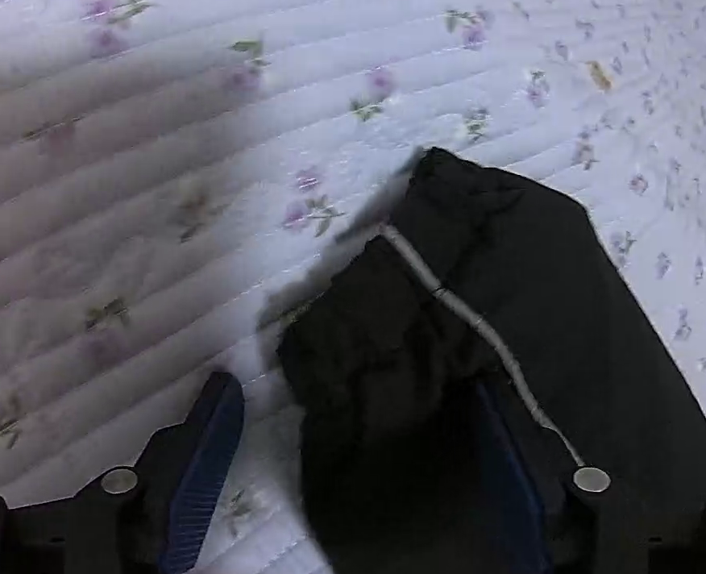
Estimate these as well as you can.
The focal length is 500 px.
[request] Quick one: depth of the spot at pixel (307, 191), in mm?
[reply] 119 millimetres
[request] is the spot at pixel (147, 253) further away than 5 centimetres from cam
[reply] Yes
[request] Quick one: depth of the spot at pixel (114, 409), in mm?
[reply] 93 millimetres
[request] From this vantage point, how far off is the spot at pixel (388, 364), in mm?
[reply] 113 millimetres
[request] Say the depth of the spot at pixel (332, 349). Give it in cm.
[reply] 11.0 centimetres
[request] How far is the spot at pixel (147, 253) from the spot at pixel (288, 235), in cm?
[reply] 3.4 centimetres
